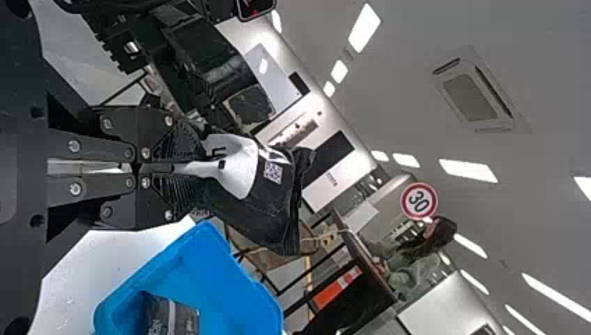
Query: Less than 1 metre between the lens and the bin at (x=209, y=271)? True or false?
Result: True.
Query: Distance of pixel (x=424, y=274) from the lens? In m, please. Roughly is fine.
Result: Approximately 2.27 metres.
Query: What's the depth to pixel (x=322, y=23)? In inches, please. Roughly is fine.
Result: Approximately 196 inches.
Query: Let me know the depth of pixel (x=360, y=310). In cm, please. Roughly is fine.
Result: Approximately 193 centimetres.
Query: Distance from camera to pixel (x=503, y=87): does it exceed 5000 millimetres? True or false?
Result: False.
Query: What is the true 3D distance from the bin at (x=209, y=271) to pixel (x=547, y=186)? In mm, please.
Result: Approximately 3559 millimetres.
